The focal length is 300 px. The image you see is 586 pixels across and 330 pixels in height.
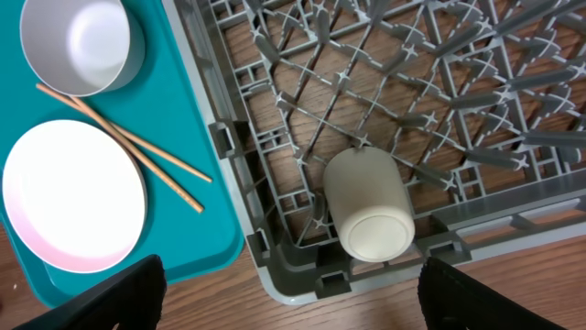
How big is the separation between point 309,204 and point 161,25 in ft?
0.841

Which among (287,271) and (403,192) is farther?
(287,271)

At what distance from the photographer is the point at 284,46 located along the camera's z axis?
12.28 inches

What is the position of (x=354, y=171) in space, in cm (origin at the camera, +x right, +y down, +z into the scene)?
(5.4, 0.7, 24.8)

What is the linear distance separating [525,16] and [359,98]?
15.0cm

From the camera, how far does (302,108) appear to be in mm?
315

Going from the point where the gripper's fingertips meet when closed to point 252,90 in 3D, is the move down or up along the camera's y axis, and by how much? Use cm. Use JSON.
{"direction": "up", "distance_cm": 10.9}

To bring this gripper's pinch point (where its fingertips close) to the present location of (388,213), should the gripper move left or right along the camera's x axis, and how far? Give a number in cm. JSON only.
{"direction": "right", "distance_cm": 7.0}

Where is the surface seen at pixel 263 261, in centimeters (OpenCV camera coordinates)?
(-2.3, 8.2, 24.9)

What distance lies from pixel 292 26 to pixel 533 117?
0.252 metres

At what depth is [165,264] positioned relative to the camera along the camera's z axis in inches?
14.44

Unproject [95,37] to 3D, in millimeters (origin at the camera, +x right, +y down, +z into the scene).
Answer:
(-220, -143, 333)

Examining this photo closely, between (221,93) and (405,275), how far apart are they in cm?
21.5

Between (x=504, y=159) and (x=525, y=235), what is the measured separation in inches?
2.28

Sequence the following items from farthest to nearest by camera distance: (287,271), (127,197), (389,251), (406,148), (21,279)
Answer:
(21,279) > (127,197) > (406,148) > (287,271) > (389,251)

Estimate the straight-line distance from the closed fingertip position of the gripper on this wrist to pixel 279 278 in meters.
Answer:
0.174

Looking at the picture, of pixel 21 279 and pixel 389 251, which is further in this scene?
pixel 21 279

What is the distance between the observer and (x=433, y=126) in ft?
1.000

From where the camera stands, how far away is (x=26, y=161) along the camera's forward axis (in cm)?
35.6

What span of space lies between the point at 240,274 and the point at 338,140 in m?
0.199

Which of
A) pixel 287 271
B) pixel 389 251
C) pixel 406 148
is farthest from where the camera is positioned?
pixel 406 148

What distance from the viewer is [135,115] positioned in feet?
1.126

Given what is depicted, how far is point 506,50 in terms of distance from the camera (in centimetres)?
28.3

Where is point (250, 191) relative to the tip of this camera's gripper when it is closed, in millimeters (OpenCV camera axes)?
(-34, -11, 161)

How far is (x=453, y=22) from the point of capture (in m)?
0.287

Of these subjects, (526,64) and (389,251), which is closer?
(389,251)

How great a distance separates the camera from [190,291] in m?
0.373
